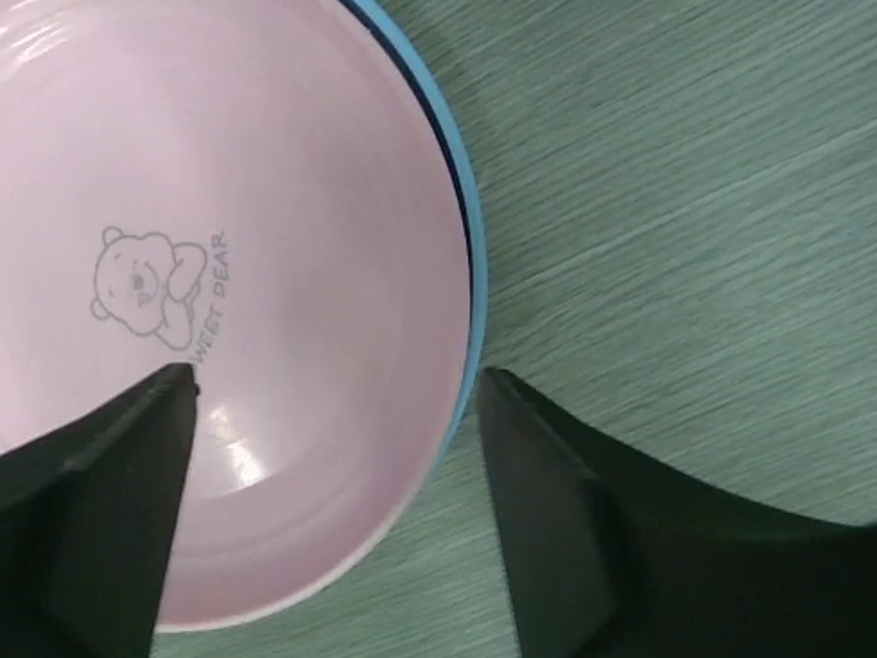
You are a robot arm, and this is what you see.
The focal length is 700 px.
Estimate how far the pink plate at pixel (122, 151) sits to the left or right of the gripper tips. Report lengths in centimeters.
6.3 to the left
how far forward along the gripper's pointing direction is the pink plate relative to the finger tips
Report lengths in centimeters. Number only.
8.2
